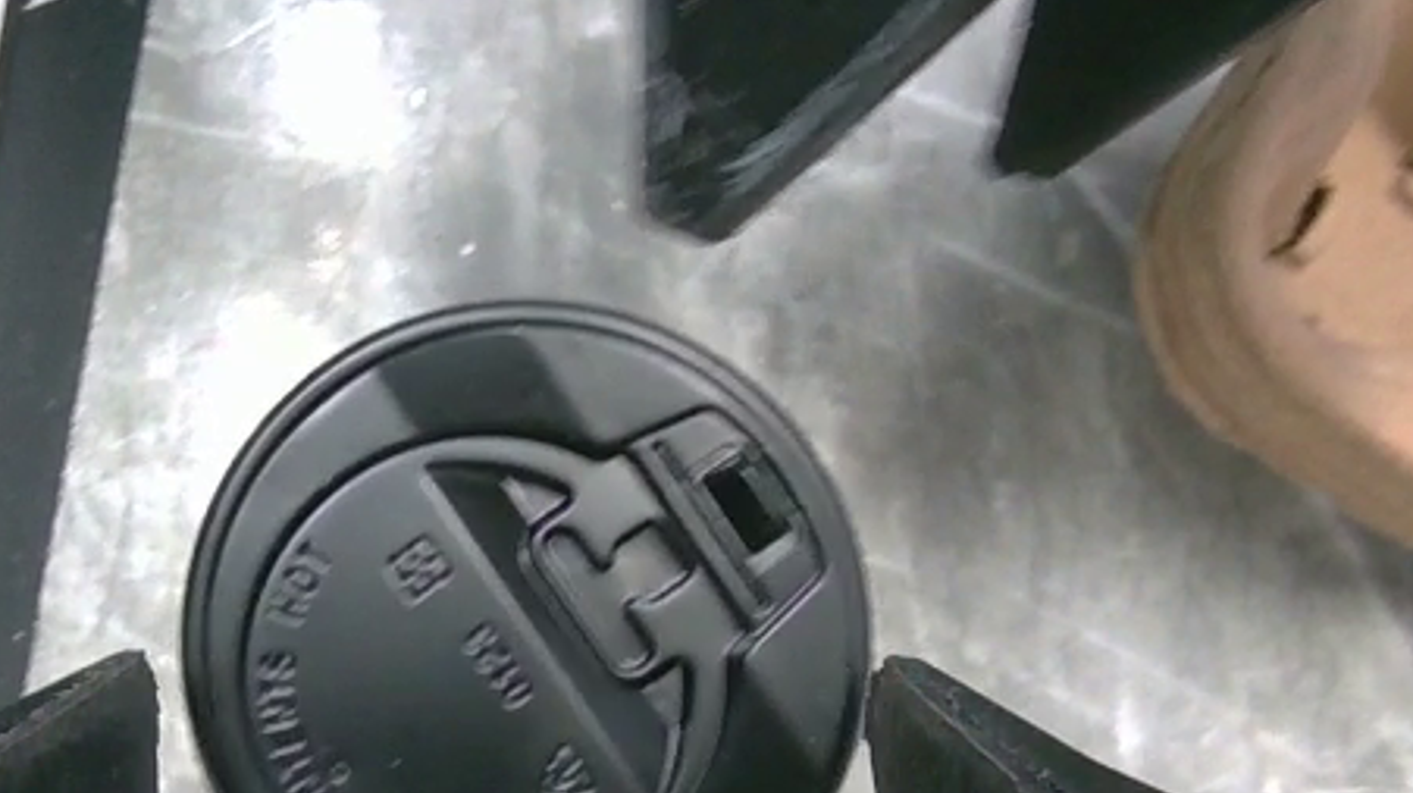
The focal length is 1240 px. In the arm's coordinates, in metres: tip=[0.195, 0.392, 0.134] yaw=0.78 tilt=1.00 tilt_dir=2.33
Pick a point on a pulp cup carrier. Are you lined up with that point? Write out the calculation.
Pulp cup carrier: pixel (1380, 261)
Where the gripper would land if lowered straight down: (511, 688)
Error right in the picture ≈ 0.178 m
Error up in the picture ≈ 0.087 m
Picture right, in the arm's axes = (cos(yaw), sin(yaw)) = (cos(0.78), sin(0.78)) = (0.711, 0.703)
Picture up, in the arm's axes = (-sin(yaw), cos(yaw)) = (-0.703, 0.711)
Move = error right × picture right + error up × picture up = 0.178 × (0.711, 0.703) + 0.087 × (-0.703, 0.711) = (0.065, 0.187) m
Goal = tip + move = (0.195, 0.392) + (0.065, 0.187) = (0.260, 0.579) m
Distance to move = √(0.065² + 0.187²) = 0.198 m
Lined up (within 0.02 m)? 0.198 ≥ 0.02, so no
